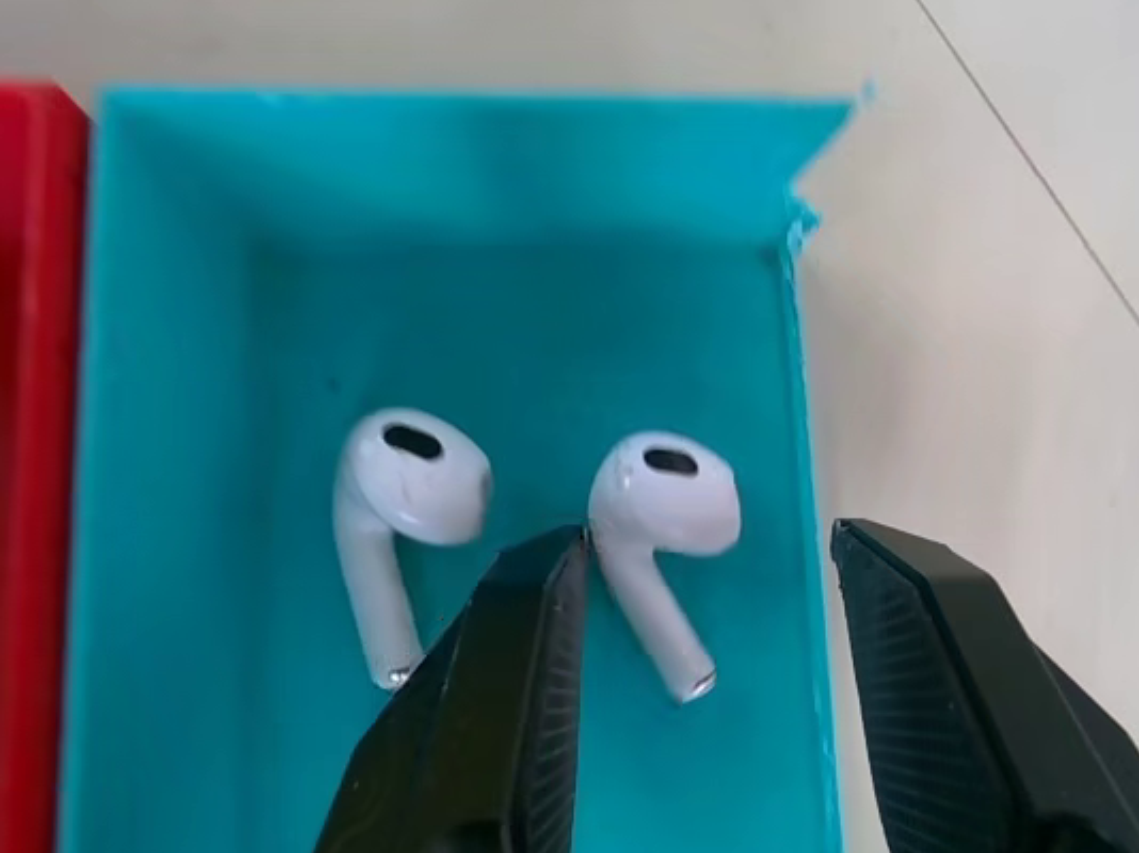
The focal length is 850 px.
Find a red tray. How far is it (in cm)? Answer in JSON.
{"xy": [45, 126], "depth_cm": 10.8}
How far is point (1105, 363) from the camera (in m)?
0.17
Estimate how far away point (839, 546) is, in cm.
10.4
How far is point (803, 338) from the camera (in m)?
0.16
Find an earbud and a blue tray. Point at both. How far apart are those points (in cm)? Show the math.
Earbud: pixel (666, 493), depth: about 12.5 cm
Blue tray: pixel (286, 205), depth: about 13.1 cm
Gap in the image plane: about 7.5 cm
Depth gap = 13.1 - 12.5 = 0.6 cm
Distance = sqrt(gap in the image plane^2 + depth gap^2) = sqrt(7.5^2 + 0.6^2) = 7.5 cm
